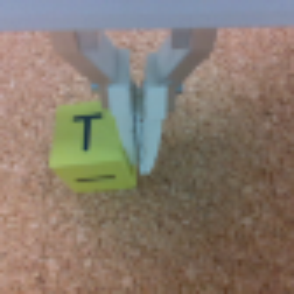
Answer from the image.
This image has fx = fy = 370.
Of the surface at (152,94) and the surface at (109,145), the surface at (109,145) is higher.
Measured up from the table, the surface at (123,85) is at 0.9in.
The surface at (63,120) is 1.7in above the table.
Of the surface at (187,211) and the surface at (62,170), the surface at (187,211) is lower.
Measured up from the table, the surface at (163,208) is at 0.0in.
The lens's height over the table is 7.0in.
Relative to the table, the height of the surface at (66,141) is 1.6in.
